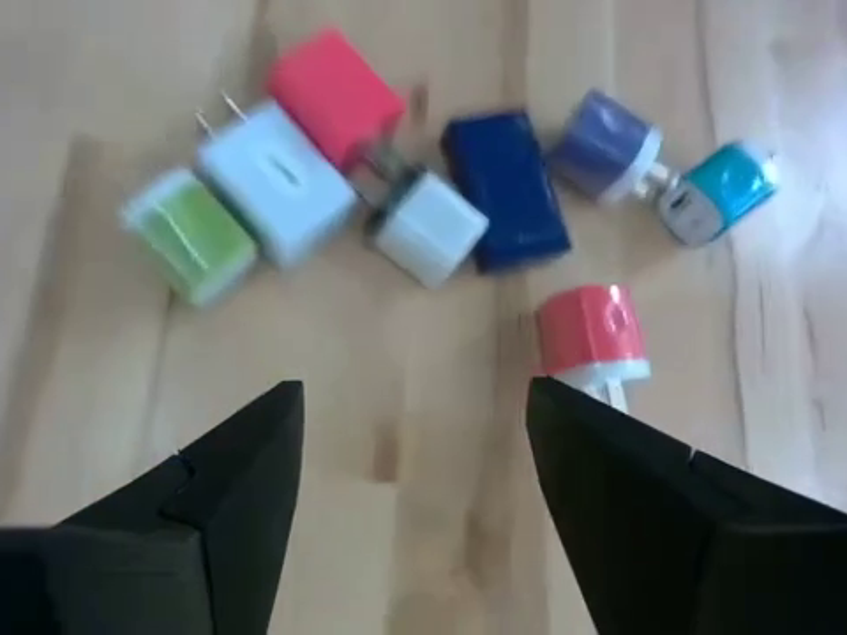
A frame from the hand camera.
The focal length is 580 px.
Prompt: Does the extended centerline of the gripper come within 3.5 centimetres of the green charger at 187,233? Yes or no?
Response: No

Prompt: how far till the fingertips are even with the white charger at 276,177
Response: About 10.3 centimetres

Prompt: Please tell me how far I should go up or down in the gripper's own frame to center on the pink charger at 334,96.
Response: Up 5.6 centimetres

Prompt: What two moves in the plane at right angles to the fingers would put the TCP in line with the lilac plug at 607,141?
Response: Right 7.9 centimetres; up 4.0 centimetres

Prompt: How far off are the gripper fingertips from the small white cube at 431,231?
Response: About 9.8 centimetres

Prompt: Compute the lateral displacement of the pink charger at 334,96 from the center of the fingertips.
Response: Left 2.5 centimetres

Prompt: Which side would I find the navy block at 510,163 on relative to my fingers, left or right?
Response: Right

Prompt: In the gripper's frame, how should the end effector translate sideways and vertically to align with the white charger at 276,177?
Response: Left 4.4 centimetres; up 3.0 centimetres

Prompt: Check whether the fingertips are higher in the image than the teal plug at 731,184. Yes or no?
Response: No

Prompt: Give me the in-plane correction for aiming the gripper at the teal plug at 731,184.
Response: Right 13.0 centimetres; up 2.4 centimetres

